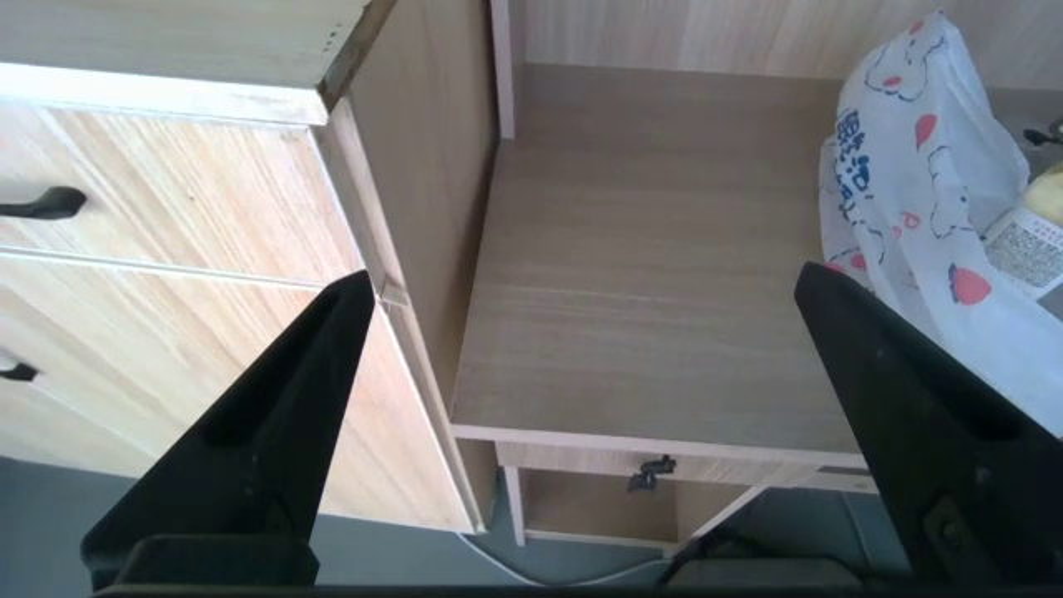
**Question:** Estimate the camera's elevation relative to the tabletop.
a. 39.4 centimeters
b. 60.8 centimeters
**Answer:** a.

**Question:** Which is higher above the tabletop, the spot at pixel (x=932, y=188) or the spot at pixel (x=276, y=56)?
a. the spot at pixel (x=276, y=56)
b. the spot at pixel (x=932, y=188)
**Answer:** a.

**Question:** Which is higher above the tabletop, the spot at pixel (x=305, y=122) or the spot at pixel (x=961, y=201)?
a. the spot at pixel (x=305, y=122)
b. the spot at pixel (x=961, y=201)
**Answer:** a.

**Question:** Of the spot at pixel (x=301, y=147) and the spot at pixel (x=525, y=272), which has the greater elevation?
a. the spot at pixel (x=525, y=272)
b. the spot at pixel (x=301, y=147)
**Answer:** b.

